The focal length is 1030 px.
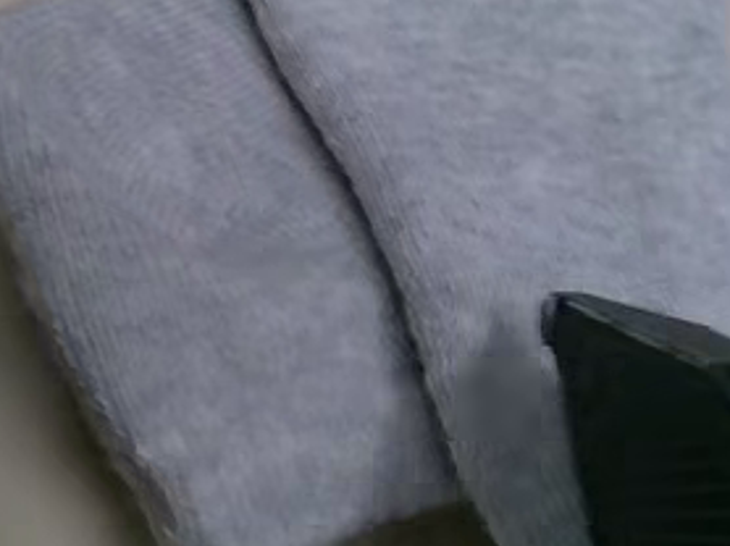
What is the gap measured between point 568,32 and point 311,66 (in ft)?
0.136

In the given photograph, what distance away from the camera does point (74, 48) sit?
10.9cm

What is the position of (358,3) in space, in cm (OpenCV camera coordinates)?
(-0.1, -3.3, 12.6)

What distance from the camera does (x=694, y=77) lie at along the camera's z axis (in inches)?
5.71

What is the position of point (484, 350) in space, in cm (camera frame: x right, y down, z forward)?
(1.2, 0.8, 10.9)

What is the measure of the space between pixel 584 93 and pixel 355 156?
0.038 metres

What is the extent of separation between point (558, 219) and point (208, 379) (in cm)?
4.9

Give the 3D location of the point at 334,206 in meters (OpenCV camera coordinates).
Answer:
(-0.003, -0.007, 0.113)

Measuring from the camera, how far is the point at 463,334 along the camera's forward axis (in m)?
0.109

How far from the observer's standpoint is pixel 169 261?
0.327ft

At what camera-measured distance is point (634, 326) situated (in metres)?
0.092

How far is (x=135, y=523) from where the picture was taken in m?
0.093

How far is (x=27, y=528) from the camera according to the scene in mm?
90

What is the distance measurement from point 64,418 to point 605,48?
88mm

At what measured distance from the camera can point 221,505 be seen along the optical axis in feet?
0.307

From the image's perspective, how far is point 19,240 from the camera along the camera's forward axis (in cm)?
9.7

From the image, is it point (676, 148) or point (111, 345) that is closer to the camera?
point (111, 345)

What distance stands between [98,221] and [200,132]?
0.017 m

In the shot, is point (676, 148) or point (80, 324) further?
point (676, 148)

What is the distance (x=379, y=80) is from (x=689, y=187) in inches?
1.71
